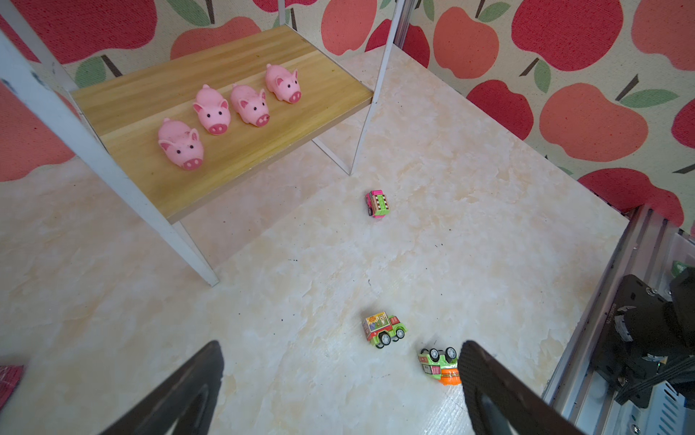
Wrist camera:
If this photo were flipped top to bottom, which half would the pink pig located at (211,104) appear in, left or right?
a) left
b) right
a
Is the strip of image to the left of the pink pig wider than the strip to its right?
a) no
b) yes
a
